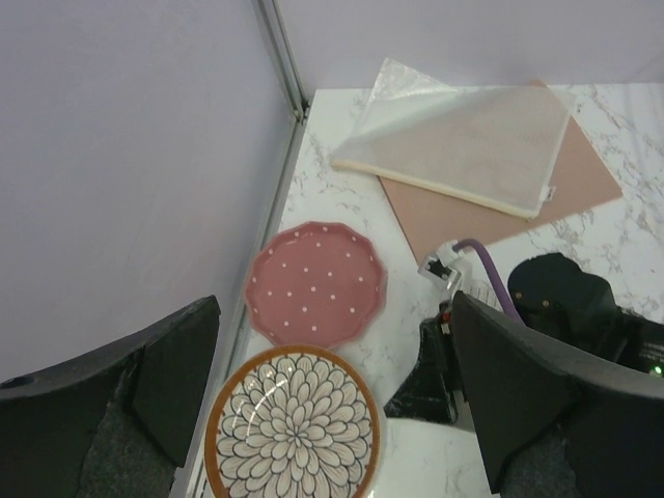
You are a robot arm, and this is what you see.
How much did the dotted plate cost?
Can't tell from the photo.
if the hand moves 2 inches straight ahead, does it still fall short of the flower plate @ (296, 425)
Yes
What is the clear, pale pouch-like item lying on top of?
It is lying partly on a flat brownish-pink sheet on the marble-patterned surface.
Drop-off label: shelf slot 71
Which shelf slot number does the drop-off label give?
The label gives shelf slot 71.
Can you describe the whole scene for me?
A white marble-patterned surface holds a pink plate with light dots and a plate with a petal pattern and a brown rim. Towards the back, a clear, pale pouch-like item lies over a flat brownish-pink sheet, with plain pale walls behind and to the left. Dark gripper fingers reach in from the bottom, and there is a black device with a purple cable on the right.
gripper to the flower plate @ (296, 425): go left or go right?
left
